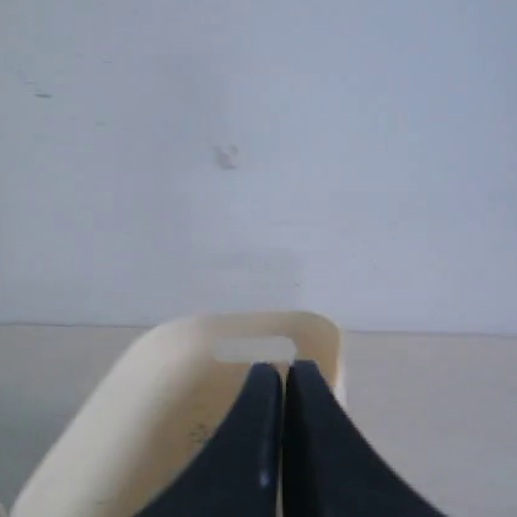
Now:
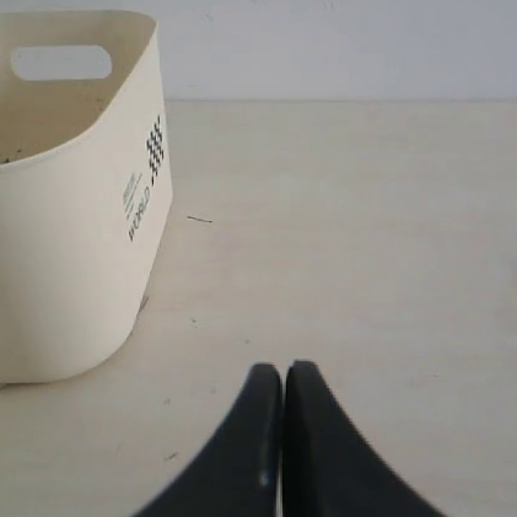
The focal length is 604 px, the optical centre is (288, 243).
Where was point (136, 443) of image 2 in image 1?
out of view
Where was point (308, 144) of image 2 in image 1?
[476, 389]
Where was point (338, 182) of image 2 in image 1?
[513, 446]
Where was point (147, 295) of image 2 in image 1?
out of view
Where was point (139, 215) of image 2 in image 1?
out of view
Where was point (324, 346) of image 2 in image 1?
out of view
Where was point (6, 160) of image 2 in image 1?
[203, 426]
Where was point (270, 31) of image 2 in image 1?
[429, 270]
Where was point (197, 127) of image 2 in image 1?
[362, 362]
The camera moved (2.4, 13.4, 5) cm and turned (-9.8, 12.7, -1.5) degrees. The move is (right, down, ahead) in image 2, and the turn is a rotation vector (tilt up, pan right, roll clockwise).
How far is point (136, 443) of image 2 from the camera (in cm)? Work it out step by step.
Match in image 1: out of view, so can't triangulate
Depth by eye: about 31.1 cm
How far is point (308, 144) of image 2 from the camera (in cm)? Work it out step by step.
Match in image 1: (476, 389)
Lens distortion: small
Without the rotation = (476, 389) rotated by (9.8, -12.7, 1.5) degrees = (331, 282)
Disparity in y = 282 - 144 = 138 px
Pixels from centre = 282 - 243 = 39 px
Depth = (focal length * move down - pixels from centre * move ahead) / disparity = (604 * 13.4 - 39 * 5) / 138 = (8093.6 - 195) / 138 = 7898.6 / 138 = 57.2 cm
